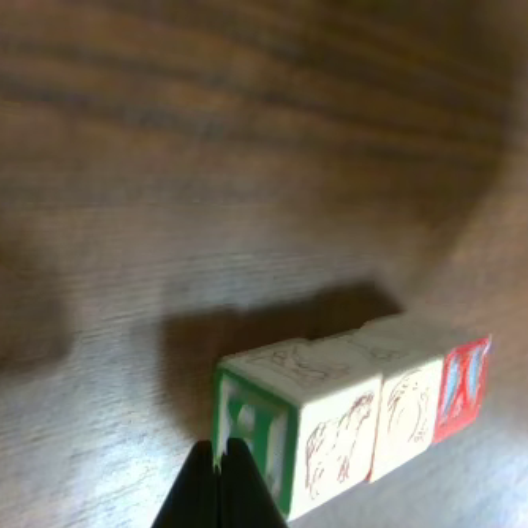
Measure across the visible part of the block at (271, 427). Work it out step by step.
Actual size ~ 4.1 cm
Edge pixels: (213, 426), (375, 431)
Size in the image = sqrt((375 - 213)**2 + (431 - 426)**2) = 162 px
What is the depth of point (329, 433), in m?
0.118
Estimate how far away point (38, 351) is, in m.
0.103
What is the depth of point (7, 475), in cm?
10.4
